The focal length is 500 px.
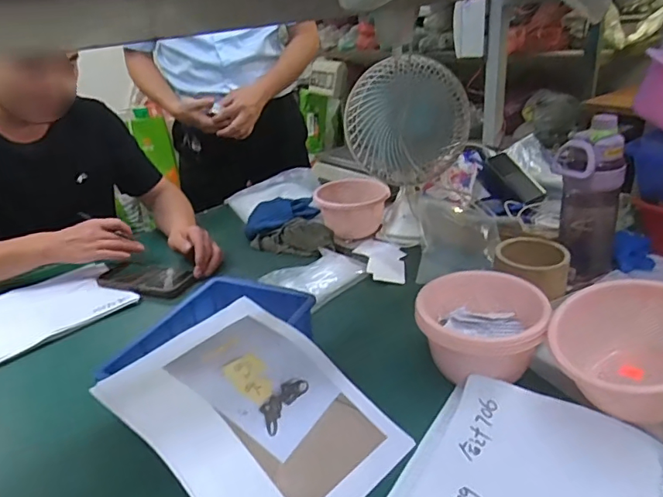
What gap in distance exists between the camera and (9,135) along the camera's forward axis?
945mm

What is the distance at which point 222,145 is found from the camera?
4.617ft

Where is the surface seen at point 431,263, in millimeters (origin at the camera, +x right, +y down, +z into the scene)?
(181, 27, 909)

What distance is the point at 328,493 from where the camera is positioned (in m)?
0.49

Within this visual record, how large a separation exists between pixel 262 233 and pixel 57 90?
464mm

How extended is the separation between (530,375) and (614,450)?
0.15m

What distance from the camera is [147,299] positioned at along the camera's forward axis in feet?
2.84

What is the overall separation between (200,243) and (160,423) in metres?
0.47

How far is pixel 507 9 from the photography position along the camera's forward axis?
3.347 feet

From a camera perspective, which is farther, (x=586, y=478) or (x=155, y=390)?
(x=155, y=390)

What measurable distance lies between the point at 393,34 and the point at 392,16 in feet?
0.07

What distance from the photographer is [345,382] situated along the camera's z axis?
0.58m

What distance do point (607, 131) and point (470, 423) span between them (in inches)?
17.32

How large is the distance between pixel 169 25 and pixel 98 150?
2.874ft

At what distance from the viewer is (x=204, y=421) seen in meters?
0.50

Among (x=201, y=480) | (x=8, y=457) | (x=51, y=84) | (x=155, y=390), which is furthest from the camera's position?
(x=51, y=84)

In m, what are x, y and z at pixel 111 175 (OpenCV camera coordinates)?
(-0.490, -0.163, 1.120)

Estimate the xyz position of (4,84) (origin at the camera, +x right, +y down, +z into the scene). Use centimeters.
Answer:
(-57.4, -28.8, 88.3)

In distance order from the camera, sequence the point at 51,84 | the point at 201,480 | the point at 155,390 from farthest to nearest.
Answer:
the point at 51,84
the point at 155,390
the point at 201,480

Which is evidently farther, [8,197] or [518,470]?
[8,197]

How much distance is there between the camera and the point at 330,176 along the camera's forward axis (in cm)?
125.1

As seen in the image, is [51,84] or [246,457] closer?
[246,457]

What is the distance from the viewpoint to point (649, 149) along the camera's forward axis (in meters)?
0.79
